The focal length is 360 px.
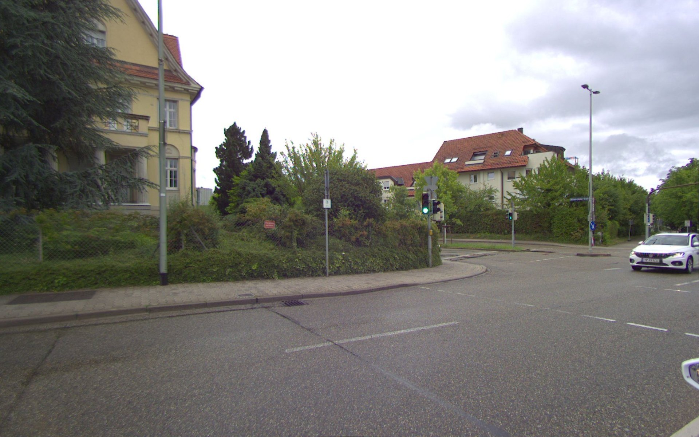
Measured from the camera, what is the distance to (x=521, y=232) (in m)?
38.4

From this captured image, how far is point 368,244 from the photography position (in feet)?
40.1

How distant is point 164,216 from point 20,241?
3207 millimetres

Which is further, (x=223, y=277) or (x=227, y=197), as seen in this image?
(x=227, y=197)

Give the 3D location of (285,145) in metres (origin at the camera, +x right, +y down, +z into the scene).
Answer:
(-3.06, -3.34, 16.56)

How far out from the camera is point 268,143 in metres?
20.4

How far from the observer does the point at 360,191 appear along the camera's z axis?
1281cm

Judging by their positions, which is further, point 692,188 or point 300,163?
point 692,188

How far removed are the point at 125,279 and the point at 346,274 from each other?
18.4 feet

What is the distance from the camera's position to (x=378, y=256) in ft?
40.3

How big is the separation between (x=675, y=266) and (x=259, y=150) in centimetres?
1988

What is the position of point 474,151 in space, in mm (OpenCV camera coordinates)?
(17710, -9689, 51673)

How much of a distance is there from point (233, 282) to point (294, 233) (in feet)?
7.69

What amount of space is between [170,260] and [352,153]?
10415 mm

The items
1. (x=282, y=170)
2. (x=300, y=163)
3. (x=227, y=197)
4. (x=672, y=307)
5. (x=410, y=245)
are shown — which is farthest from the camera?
(x=227, y=197)

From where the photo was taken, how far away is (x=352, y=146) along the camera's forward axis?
694 inches

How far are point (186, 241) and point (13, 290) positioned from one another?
3503 mm

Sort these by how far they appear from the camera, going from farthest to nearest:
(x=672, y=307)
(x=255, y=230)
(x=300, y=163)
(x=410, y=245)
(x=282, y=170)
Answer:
(x=282, y=170)
(x=300, y=163)
(x=410, y=245)
(x=255, y=230)
(x=672, y=307)

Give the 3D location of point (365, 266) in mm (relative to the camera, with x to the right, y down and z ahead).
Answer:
(441, 1427, 11835)

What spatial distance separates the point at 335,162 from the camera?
53.1 ft

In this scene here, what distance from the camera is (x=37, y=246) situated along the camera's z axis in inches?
319

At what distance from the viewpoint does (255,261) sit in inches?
376

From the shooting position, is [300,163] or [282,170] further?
[282,170]
